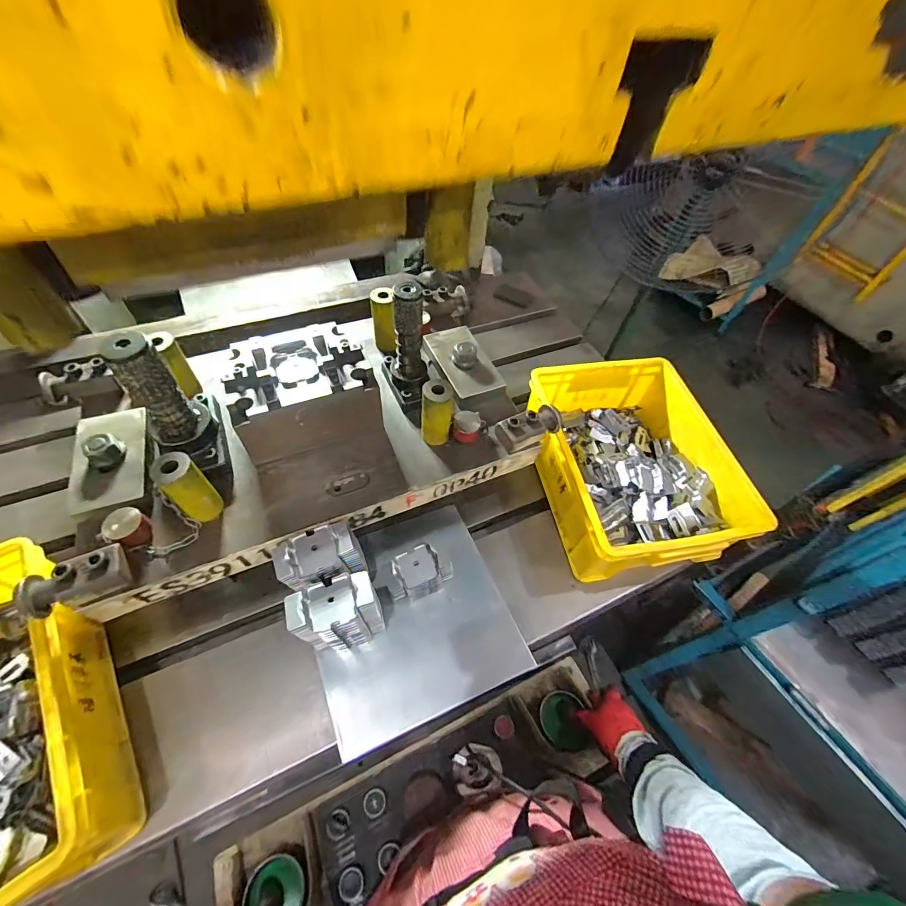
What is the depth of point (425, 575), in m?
0.554
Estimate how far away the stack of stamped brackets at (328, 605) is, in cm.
49.4
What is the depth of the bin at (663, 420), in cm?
67.4
